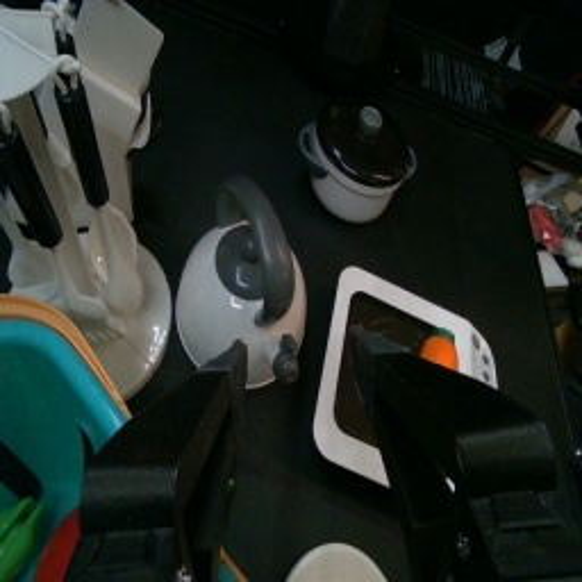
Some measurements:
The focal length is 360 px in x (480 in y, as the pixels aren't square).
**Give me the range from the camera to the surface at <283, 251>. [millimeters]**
258

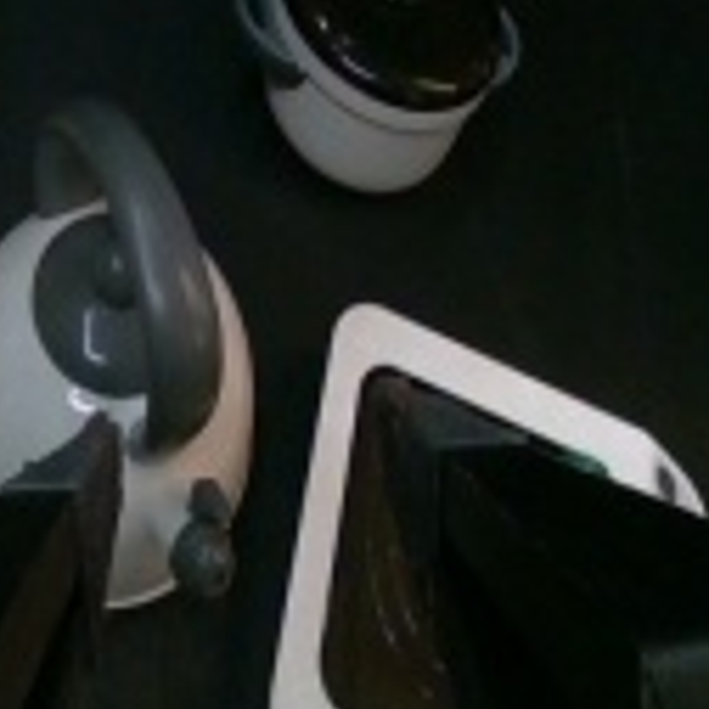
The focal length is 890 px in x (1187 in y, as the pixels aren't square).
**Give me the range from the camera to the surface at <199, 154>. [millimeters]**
456

